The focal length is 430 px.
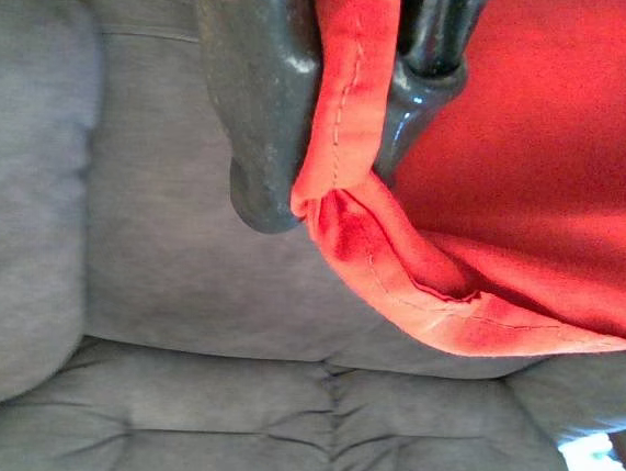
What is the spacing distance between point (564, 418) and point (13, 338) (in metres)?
1.087

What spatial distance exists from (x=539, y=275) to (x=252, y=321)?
61.6cm

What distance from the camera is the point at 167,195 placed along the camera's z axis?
45.2cm

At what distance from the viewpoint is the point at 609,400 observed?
2.977ft

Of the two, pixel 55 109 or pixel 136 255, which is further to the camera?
pixel 136 255

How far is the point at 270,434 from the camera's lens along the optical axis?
0.789 metres

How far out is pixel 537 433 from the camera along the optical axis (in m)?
1.012

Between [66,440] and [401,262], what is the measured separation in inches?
28.99

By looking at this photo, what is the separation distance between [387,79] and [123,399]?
2.475 feet

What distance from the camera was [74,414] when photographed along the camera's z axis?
0.641 m

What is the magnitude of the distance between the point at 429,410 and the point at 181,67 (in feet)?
2.730

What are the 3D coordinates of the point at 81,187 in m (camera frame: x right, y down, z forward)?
(-0.224, -0.047, 0.417)

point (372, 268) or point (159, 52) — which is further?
point (159, 52)

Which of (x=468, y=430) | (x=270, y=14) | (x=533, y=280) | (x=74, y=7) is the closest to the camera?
(x=270, y=14)

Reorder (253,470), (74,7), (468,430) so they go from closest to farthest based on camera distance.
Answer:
(74,7) → (253,470) → (468,430)

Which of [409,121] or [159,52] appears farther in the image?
[159,52]

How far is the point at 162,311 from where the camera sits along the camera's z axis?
622 mm

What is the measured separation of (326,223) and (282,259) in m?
0.480

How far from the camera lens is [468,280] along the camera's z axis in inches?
3.05

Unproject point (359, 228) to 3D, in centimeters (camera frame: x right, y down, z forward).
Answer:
(0.7, -0.1, 6.8)

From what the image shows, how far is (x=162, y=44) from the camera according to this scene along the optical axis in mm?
370

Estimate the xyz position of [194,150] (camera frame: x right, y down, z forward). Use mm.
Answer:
(-115, -82, 422)

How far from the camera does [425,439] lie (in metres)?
0.903
